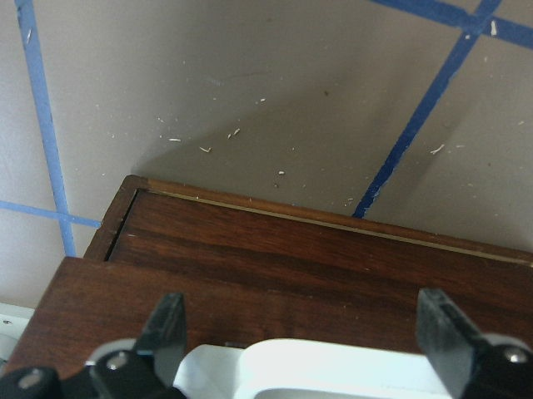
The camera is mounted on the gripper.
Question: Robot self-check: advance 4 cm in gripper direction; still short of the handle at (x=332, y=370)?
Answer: No.

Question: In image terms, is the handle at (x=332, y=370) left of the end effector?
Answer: No.

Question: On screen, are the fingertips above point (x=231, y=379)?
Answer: Yes.

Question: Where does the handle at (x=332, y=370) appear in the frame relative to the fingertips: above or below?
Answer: Below.

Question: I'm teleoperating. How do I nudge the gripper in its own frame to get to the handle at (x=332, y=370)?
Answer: Right by 1.7 cm, down by 4.8 cm and forward by 1.8 cm.

